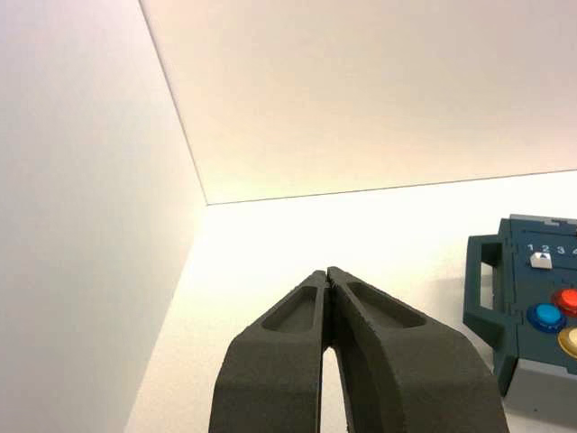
Q1. Point 421,392 — depth? I need it in inches.
A1. 2.7 in

Q2. How far back from the lens is point 474,103? I need it in inches.
A2. 24.0 in

Q3. Of point 39,209 and point 438,253, which sits deeper in the scene?
A3. point 438,253

Q4. Looking at this photo, what's the depth of point 474,373? I need it in inches.
A4. 2.8 in

